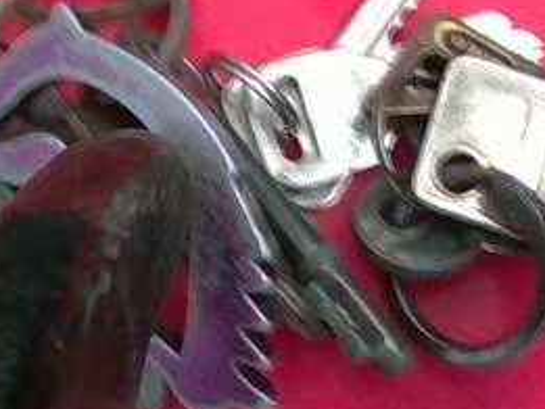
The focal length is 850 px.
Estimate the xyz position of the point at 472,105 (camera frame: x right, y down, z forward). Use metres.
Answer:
(0.027, -0.013, 0.111)

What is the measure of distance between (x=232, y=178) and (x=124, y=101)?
0.73 inches

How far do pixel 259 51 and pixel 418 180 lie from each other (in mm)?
38

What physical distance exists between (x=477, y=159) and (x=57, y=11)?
0.199 ft

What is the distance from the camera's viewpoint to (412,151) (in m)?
0.117

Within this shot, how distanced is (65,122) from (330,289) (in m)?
0.043

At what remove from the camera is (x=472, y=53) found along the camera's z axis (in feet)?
0.381

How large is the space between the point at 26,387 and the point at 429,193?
0.061 meters

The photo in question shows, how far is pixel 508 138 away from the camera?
10.9 cm

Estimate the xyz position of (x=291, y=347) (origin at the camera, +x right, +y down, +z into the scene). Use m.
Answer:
(0.003, 0.019, 0.117)

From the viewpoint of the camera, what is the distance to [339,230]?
0.389 ft

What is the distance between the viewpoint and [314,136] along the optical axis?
11.7 centimetres

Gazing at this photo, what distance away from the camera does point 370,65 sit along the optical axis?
0.121m

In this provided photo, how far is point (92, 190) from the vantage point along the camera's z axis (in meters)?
0.082

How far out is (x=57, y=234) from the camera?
73 mm

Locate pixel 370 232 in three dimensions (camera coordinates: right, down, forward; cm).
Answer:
(1.3, 0.4, 11.3)

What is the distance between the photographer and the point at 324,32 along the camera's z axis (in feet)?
0.432
